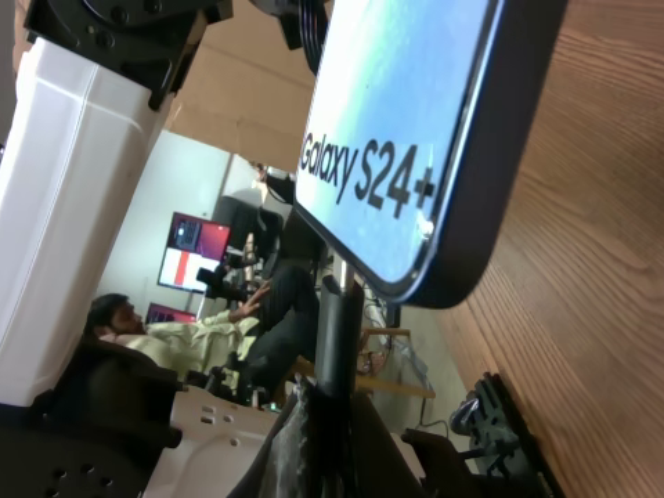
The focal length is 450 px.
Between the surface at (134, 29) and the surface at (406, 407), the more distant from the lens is the surface at (406, 407).
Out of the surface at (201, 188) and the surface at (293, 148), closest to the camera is the surface at (293, 148).
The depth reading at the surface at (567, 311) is 0.5 m.
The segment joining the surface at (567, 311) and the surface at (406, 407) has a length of 2.0 m.
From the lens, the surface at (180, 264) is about 3.0 m away.
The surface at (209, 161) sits 3.6 m from the camera.
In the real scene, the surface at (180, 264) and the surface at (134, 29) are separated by 3.0 m, point to point.
